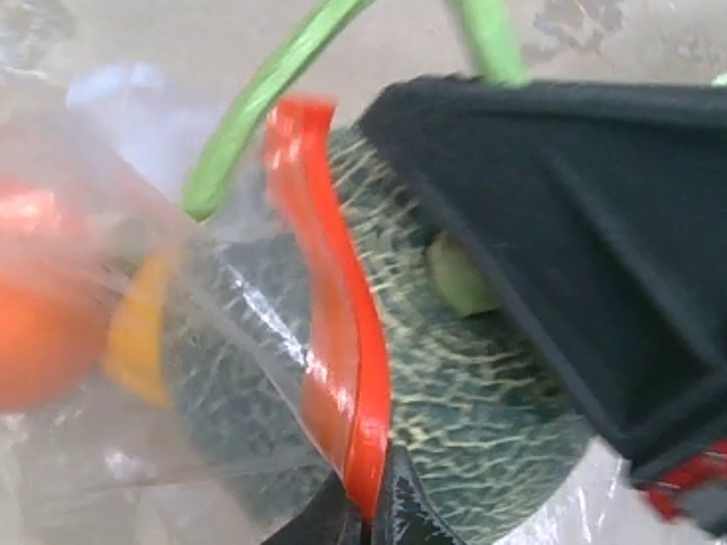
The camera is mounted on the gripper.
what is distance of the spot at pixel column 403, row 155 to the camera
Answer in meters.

0.150 meters.

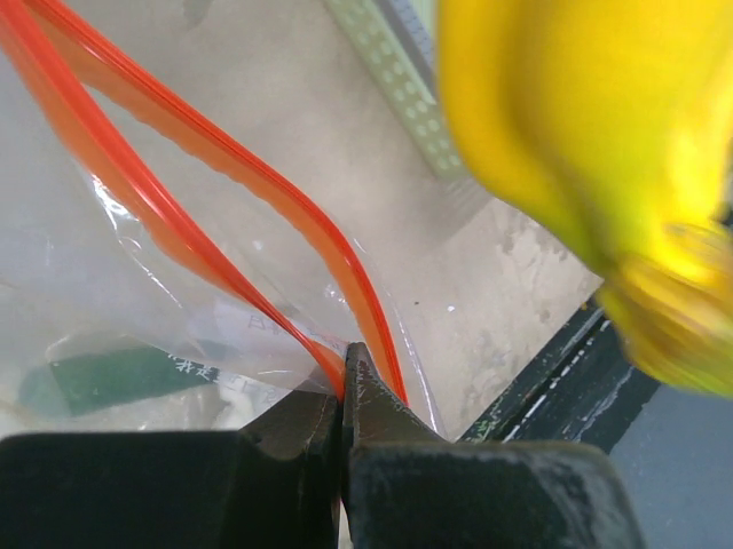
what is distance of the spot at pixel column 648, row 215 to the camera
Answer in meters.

0.100 meters.

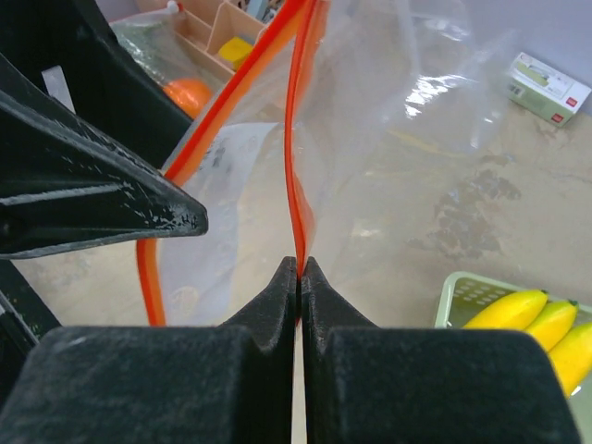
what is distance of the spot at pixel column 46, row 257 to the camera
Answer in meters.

0.471 meters.

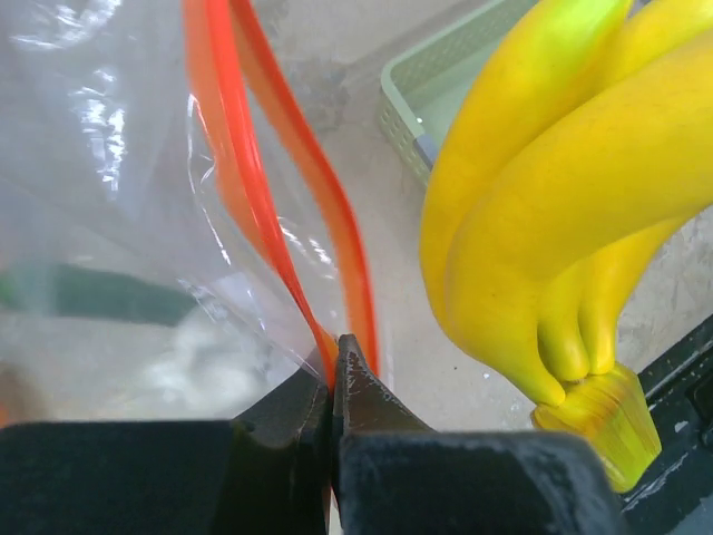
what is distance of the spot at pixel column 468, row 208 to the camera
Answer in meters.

0.138 meters.

